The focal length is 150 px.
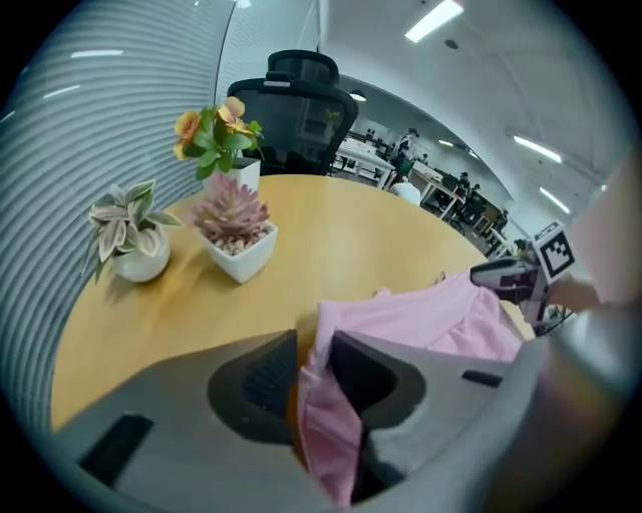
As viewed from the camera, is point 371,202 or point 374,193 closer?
point 371,202

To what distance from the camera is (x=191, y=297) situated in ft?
0.357

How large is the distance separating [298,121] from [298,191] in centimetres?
37.7

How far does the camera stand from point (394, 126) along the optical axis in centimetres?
317.1

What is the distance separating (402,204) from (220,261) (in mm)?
515

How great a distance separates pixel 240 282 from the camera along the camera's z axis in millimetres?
128

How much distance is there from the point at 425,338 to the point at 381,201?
0.363 meters

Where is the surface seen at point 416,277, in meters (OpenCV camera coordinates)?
(0.147, 0.030, 0.202)

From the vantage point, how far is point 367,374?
0.225 ft

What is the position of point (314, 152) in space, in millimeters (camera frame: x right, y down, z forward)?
(-16, -415, 530)

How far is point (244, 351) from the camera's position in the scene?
6.5cm

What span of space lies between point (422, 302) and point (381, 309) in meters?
0.061

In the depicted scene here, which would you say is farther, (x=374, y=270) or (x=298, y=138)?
(x=298, y=138)

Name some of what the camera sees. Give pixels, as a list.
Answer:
- black office chair (302, 101)

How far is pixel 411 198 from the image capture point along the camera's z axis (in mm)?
1465

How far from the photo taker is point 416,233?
31.1cm

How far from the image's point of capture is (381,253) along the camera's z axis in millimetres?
218

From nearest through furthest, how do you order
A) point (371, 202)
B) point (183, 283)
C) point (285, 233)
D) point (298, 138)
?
point (183, 283)
point (285, 233)
point (371, 202)
point (298, 138)
